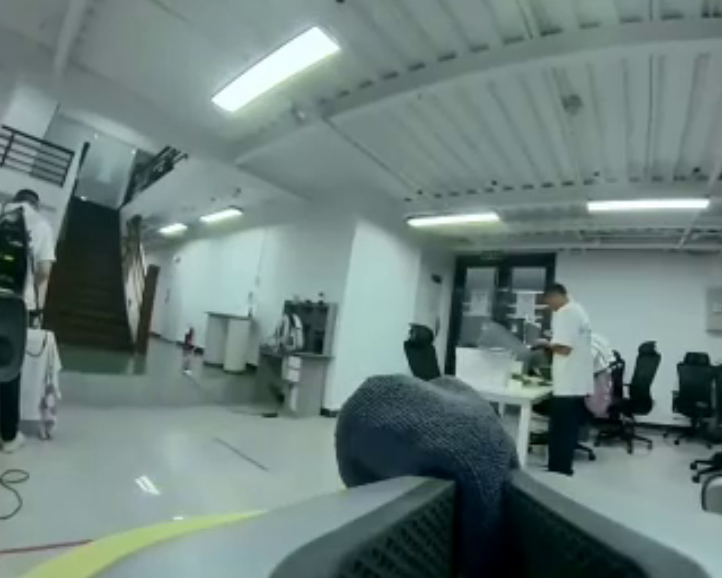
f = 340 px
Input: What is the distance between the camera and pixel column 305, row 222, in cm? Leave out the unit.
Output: 477.6
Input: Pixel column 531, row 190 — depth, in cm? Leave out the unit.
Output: 361.1
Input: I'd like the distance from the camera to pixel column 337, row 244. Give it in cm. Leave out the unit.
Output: 434.7
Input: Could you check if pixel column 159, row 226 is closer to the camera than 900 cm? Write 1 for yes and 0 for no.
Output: 1
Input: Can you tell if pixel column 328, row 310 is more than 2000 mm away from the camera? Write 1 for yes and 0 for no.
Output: 1
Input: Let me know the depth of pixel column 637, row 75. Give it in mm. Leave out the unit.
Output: 1672
